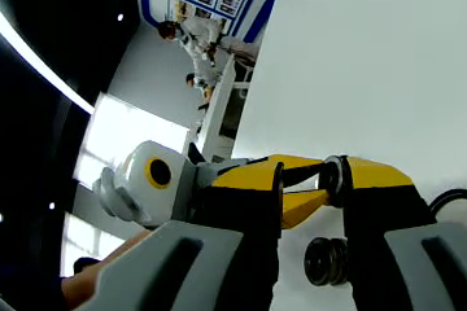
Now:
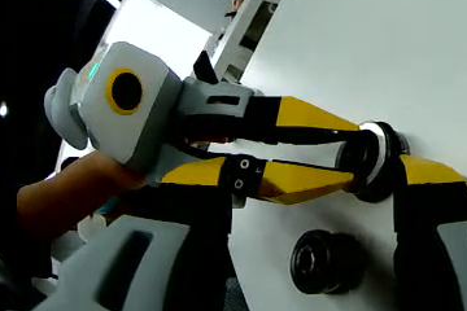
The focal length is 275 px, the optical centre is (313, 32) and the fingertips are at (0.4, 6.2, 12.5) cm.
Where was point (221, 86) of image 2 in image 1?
[223, 162]
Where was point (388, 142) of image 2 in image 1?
[343, 167]
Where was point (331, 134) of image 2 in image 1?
[307, 170]
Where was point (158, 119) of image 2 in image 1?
[184, 191]
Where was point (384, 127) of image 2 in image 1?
[341, 158]
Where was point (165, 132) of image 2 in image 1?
[189, 201]
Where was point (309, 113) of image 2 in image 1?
[290, 160]
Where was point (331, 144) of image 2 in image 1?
[309, 178]
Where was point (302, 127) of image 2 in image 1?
[288, 169]
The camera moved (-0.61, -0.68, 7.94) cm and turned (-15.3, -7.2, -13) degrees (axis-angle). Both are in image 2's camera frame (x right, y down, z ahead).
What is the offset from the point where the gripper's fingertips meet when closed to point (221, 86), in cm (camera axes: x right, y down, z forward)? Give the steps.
Match in image 1: (223, 162)
Lens distortion: too large to triangulate
Depth ≈ 17.3 cm
Right of the camera ≈ -6.1 cm
Down from the camera ≈ 3.6 cm
Offset = (right, down, depth) − fingertips = (-6.1, 3.6, 17.3) − (0.4, 6.2, 12.5) = (-6.5, -2.6, 4.8) cm
Between the fingers? no
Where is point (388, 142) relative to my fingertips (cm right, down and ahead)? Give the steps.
Match in image 1: (343, 167)
Lens distortion: too large to triangulate
Depth ≈ 12.4 cm
Right of the camera ≈ 3.7 cm
Down from the camera ≈ 5.4 cm
Offset = (right, down, depth) − fingertips = (3.7, 5.4, 12.4) − (0.4, 6.2, 12.5) = (3.3, -0.8, -0.1) cm
Between the fingers? maybe
